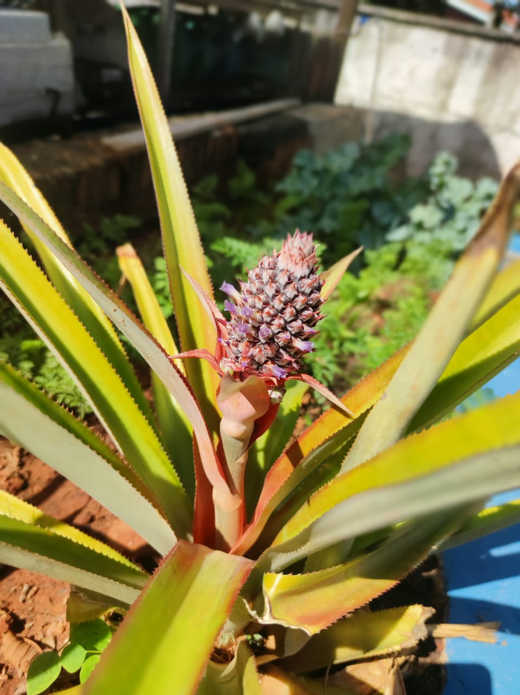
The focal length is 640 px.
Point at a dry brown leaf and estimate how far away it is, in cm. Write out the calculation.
Location: (466, 631)
Opposite edges: (428, 630), (495, 632)
Size in the image = √((495 - 428)² + (632 - 630)²) = 67 px
Actual size ≈ 5.7 cm
Distance = focal length · actual size / size in the image = 640 · 5.7 / 67 = 54.4 cm
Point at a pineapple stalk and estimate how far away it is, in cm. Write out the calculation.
Location: (237, 444)
Opposite edges: (226, 548), (249, 377)
Size in the image = √((249 - 226)² + (548 - 377)²) = 173 px
Actual size ≈ 11.7 cm
Distance = focal length · actual size / size in the image = 640 · 11.7 / 173 = 43.3 cm
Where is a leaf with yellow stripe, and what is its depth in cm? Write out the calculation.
Location: (173, 226)
Opposite edges: (125, 11), (215, 421)
Size in the image = √((215 - 125)² + (421 - 11)²) = 420 px
Actual size ≈ 34.5 cm
Distance = focal length · actual size / size in the image = 640 · 34.5 / 420 = 52.6 cm
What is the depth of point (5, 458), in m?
0.646
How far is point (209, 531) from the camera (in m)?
0.517
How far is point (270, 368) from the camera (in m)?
0.435
